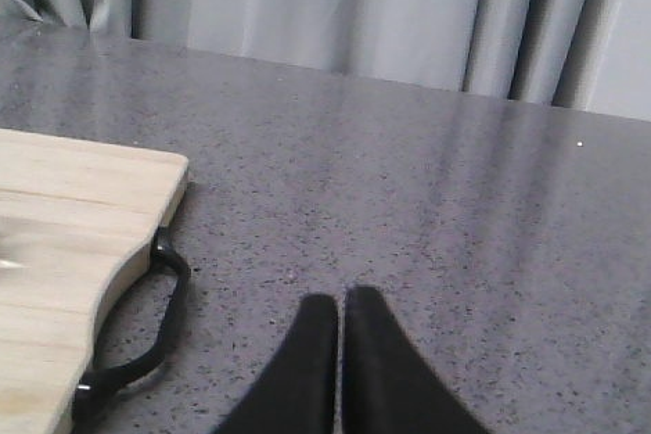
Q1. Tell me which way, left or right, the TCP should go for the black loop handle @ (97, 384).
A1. left

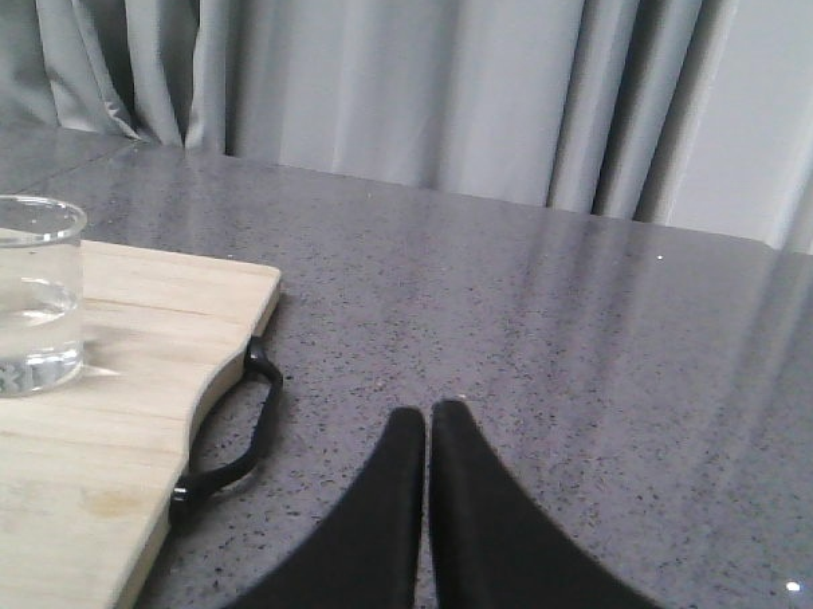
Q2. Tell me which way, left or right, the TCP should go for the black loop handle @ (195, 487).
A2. left

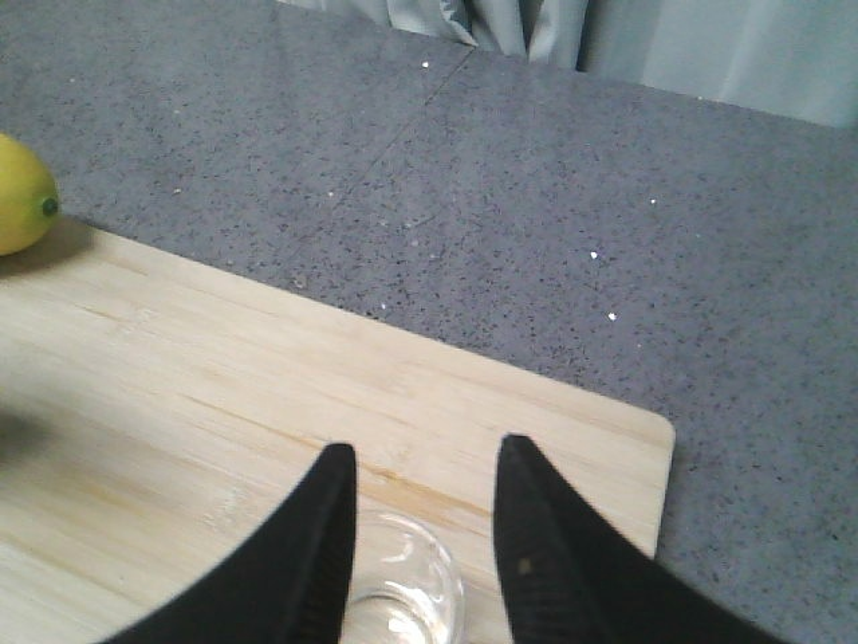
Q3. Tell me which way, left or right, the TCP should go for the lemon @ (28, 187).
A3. left

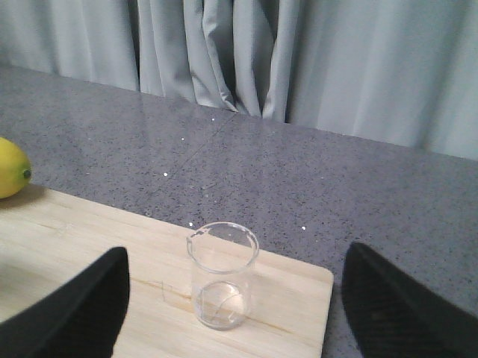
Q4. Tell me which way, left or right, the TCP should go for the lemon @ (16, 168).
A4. left

